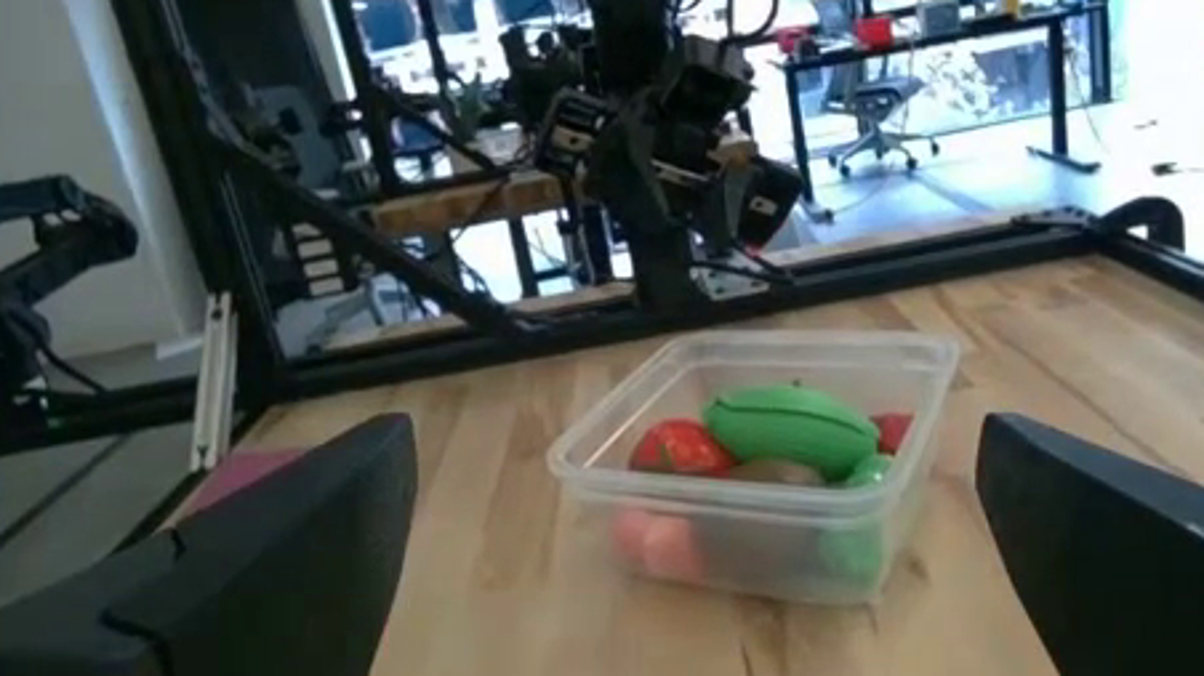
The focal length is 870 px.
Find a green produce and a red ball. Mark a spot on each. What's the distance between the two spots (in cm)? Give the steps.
Green produce: pixel (789, 424), depth ≈ 43.2 cm
Red ball: pixel (677, 448), depth ≈ 44.3 cm
Offset in the image plane ≈ 5.7 cm
Depth offset = 44.3 - 43.2 = 1.1 cm
Straight-line distance = sqrt(offset in the image plane^2 + depth offset^2) = sqrt(5.7^2 + 1.1^2) = 5.8 cm
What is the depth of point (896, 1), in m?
4.358
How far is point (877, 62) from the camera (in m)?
4.264
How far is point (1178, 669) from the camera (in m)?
0.075
